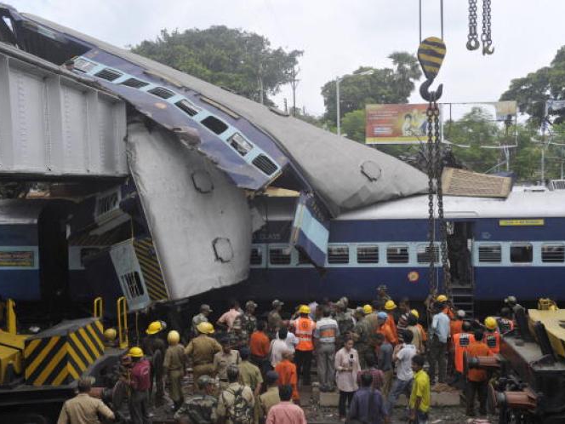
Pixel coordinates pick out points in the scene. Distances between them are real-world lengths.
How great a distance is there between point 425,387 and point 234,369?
3235 mm

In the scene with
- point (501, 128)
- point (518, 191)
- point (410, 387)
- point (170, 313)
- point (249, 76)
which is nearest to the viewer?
point (410, 387)

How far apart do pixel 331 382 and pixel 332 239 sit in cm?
550

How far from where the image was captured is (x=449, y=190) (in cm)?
1940

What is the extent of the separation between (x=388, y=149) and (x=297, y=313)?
50.6m

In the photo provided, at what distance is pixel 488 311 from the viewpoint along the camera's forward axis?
57.5 ft

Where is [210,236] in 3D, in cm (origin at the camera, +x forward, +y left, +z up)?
(1609, 181, -61)

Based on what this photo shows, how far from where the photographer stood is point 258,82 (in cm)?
7401

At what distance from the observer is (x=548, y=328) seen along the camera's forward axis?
30.6 ft

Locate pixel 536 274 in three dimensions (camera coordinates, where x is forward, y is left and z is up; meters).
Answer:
(16.96, -6.81, -1.68)

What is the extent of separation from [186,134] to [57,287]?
6106mm

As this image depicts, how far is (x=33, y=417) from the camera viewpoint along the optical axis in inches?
369

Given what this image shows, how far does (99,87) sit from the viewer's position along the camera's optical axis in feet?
46.0

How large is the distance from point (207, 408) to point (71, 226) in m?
10.3

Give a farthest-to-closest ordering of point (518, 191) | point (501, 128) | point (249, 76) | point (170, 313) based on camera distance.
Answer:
point (249, 76), point (501, 128), point (518, 191), point (170, 313)

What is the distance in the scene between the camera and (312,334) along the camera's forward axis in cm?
1297

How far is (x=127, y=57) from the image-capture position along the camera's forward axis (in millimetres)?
19175

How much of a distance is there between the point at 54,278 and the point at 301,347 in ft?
27.0

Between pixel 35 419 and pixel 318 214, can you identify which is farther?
pixel 318 214

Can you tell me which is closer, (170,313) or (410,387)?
(410,387)

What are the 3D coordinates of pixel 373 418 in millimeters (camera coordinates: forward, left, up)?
(8516, -1215, -2766)

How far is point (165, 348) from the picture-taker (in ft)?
42.7

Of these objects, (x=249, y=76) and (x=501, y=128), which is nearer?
(x=501, y=128)
